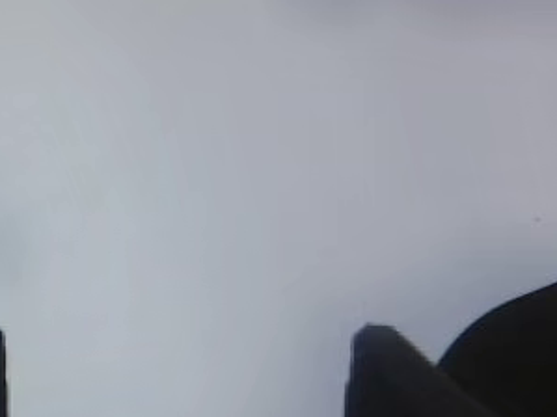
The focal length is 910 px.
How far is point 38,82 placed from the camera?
292 mm

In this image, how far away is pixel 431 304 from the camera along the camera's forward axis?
0.995 feet

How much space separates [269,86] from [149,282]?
75mm

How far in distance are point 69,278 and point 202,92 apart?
7.5cm

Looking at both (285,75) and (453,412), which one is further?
(285,75)

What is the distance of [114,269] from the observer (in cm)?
29.8

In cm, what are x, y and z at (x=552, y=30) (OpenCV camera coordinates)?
(8.4, -5.6, 29.8)

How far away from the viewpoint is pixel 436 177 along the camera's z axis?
0.985 ft

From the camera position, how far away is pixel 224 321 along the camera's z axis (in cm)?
30.1

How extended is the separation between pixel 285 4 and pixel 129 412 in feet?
0.467

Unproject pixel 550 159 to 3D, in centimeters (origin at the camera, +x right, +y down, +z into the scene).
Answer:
(8.4, -1.6, 30.1)

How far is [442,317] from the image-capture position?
0.304 meters

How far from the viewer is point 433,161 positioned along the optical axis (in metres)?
0.300

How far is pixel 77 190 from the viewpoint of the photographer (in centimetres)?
29.5

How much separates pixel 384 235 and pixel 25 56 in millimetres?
130

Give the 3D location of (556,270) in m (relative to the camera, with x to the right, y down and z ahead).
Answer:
(0.086, 0.019, 0.304)

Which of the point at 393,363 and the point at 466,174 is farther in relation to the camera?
the point at 466,174

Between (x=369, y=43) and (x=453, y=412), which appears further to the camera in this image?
(x=369, y=43)

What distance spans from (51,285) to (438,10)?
15.3 centimetres

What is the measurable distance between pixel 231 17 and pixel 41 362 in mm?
129

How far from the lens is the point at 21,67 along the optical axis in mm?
292
